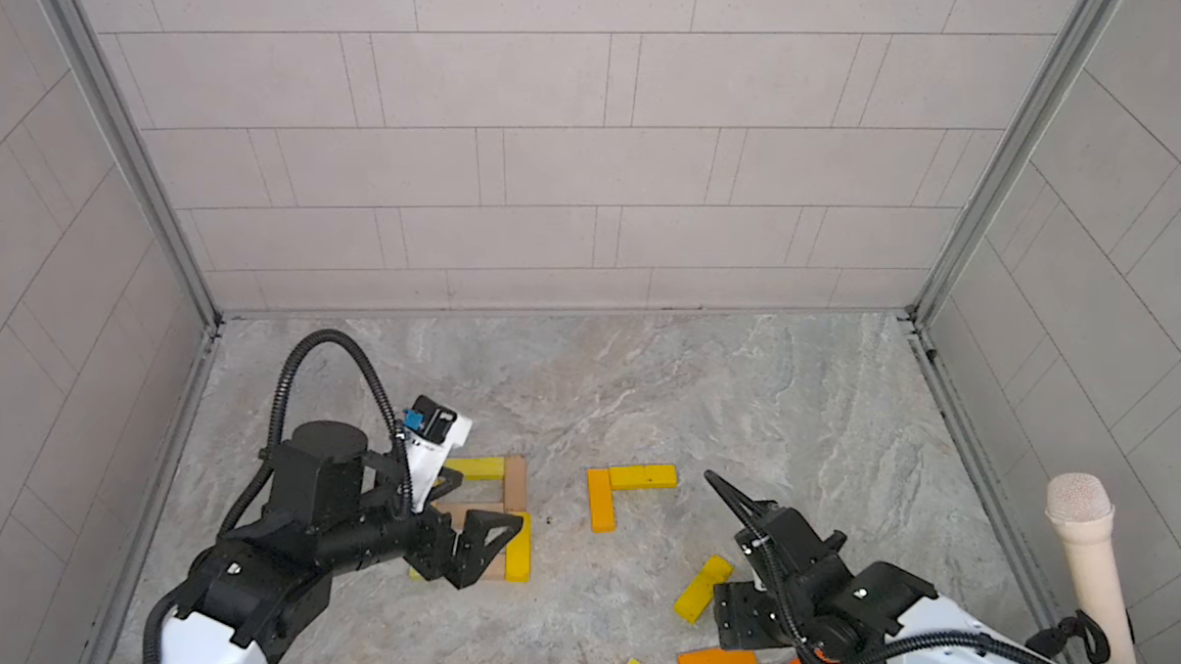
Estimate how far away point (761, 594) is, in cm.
76.6
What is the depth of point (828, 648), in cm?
61.2
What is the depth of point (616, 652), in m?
0.879
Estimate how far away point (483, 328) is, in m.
1.214
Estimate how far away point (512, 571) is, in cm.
92.8
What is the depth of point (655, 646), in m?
0.889
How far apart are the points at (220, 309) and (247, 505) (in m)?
0.771
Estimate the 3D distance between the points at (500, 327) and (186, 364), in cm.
51.0
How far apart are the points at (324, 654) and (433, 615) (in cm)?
13.1
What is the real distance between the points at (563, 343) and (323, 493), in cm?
70.3
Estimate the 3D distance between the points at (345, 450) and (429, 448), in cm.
8.9
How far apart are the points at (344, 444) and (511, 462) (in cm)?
48.8
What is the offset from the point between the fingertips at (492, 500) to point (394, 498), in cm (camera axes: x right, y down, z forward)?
-7.8, -1.6, -8.6
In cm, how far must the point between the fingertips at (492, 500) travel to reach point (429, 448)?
12.2
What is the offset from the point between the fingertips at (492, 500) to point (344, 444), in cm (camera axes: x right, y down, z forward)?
-10.1, -6.9, -16.0
